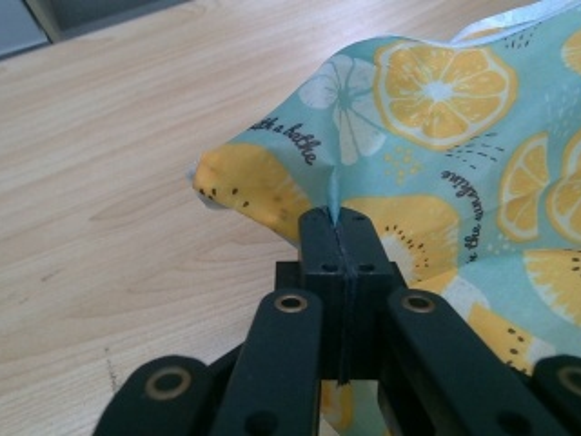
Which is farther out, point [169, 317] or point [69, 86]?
Point [69, 86]
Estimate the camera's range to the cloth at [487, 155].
12.1 cm
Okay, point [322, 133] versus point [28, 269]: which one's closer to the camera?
Point [322, 133]
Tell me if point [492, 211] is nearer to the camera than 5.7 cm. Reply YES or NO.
NO
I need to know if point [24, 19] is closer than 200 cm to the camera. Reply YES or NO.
YES
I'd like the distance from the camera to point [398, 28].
32.2 cm
